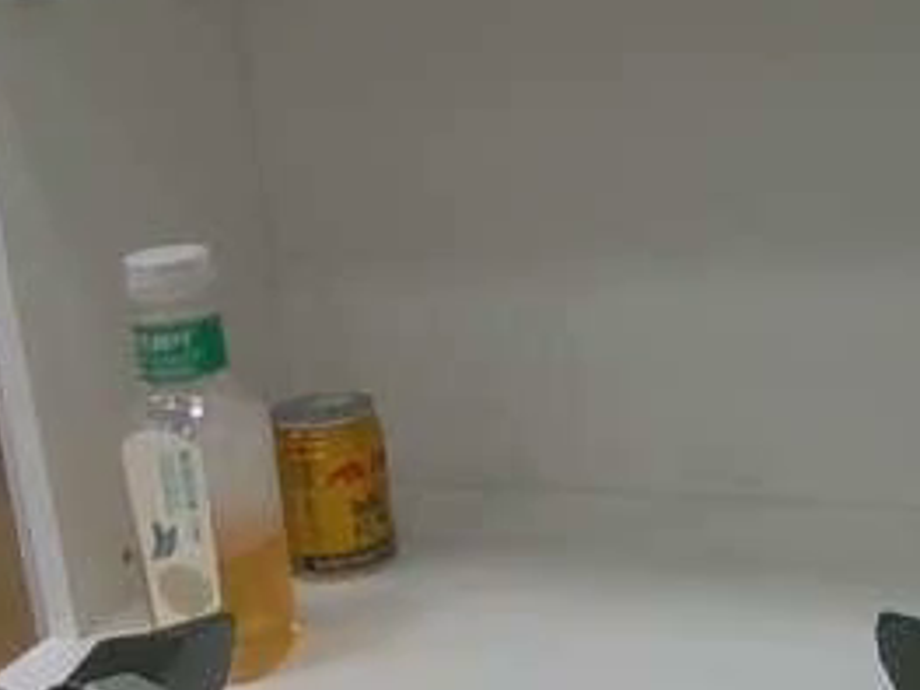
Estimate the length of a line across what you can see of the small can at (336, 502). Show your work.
Real size ≈ 9.7 cm
Endpoints: (324, 393), (345, 571)
Size in the image = √((345 - 324)² + (571 - 393)²) = 179 px
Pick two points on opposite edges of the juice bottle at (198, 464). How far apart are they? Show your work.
Real size ≈ 6.7 cm
Endpoints: (128, 474), (273, 454)
Size in the image = √((273 - 128)² + (474 - 454)²) = 146 px
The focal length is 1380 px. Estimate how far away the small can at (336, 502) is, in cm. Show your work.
Distance = focal length · real size / size in the image = 1380 · 9.7 / 179 = 74.8 cm
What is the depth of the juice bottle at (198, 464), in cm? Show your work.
Distance = focal length · real size / size in the image = 1380 · 6.7 / 146 = 63.3 cm
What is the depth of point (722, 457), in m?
0.799
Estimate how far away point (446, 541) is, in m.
0.786
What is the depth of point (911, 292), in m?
0.734
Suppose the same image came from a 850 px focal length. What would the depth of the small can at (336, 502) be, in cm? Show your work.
Distance = focal length · real size / size in the image = 850 · 9.7 / 179 = 46.1 cm
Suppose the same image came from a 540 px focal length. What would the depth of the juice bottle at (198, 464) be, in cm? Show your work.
Distance = focal length · real size / size in the image = 540 · 6.7 / 146 = 24.8 cm
